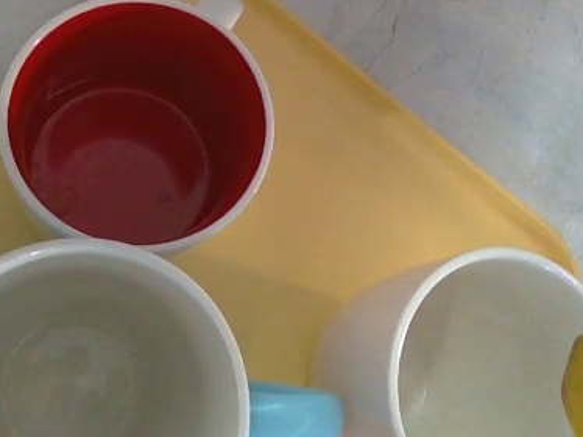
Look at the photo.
Question: Would cropping away the left half of this picture keep the red-lined cup near <134, 120> in view? Format: JSON
Answer: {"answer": "no"}

Question: If a scanner bar swept this photo starting at its right side, which would it pass over later, the red-lined cup near <134, 120> or the white cup near <443, 362>? Format: JSON
Answer: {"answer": "the red-lined cup"}

Question: When passing the blue-handled cup near <108, 398> over to the white cup near <443, 362>, does the object travel rightward in the photo? Format: JSON
Answer: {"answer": "yes"}

Question: If you read the image row by row starting at the top edge, which of the blue-handled cup near <108, 398> or the red-lined cup near <134, 120> comes up first? Format: JSON
Answer: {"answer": "the red-lined cup"}

